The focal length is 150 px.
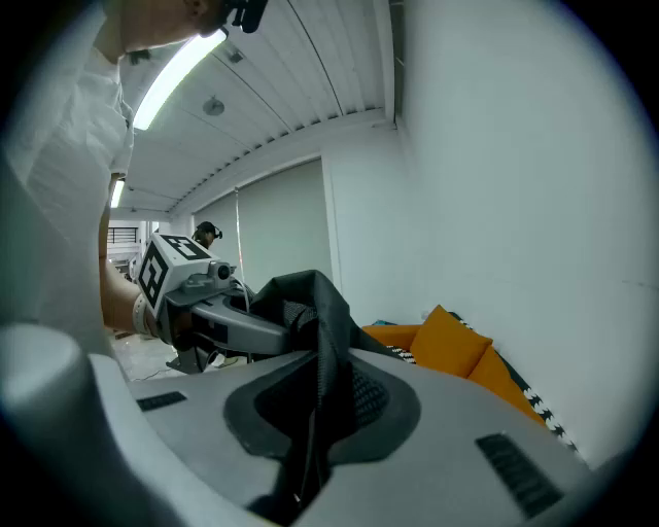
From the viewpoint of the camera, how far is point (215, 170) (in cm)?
222.5

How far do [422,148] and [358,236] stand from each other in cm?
105.5

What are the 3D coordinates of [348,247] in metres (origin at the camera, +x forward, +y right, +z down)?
(1.727, 0.207, -0.191)

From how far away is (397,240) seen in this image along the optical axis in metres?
1.52

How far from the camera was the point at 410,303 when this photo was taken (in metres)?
1.51

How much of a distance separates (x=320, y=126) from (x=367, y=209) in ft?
4.48

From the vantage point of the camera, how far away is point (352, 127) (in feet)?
5.10

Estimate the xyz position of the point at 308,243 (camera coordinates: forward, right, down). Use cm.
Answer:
(200.8, -28.4, -27.7)

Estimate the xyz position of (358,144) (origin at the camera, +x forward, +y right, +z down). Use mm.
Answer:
(1571, 343, -1434)

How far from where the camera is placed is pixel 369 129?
151.1 cm

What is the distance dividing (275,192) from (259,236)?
69.9cm

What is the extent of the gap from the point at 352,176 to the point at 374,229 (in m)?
0.67

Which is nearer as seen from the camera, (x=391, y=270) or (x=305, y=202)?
(x=391, y=270)

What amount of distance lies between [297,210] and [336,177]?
0.68 m

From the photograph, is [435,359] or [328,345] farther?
[435,359]

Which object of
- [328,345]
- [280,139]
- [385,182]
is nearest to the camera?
[328,345]

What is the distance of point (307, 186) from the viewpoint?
6.352ft

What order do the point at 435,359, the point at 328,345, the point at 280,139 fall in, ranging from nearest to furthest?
the point at 328,345 < the point at 435,359 < the point at 280,139

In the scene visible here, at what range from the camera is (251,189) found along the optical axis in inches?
88.75

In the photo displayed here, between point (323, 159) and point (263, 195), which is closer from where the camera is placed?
point (323, 159)

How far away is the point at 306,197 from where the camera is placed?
1955mm

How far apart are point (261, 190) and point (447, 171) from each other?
2396 mm

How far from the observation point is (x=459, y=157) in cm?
60.6
